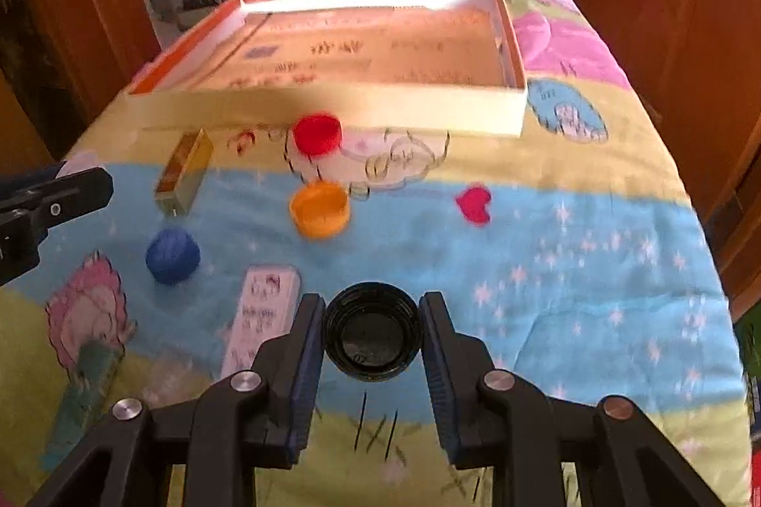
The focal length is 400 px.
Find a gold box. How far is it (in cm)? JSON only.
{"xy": [185, 172], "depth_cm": 22.6}
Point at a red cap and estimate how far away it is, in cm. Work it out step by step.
Location: (317, 133)
Opposite edges: (293, 142), (342, 129)
Apparent size = sqrt((342 - 293)^2 + (142 - 129)^2) = 51 px
True size ≈ 3.1 cm
Distance from the camera = focal length * true size / apparent size = 400 * 3.1 / 51 = 24.3 cm
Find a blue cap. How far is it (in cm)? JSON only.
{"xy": [172, 255], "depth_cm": 18.6}
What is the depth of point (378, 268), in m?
0.19
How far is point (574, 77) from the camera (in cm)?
28.5
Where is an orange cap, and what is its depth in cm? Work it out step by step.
Location: (320, 208)
Opposite edges: (288, 210), (350, 210)
Apparent size = 350 - 288 = 62 px
True size ≈ 3.3 cm
Distance from the camera = focal length * true size / apparent size = 400 * 3.3 / 62 = 21.3 cm
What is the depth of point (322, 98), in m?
0.25
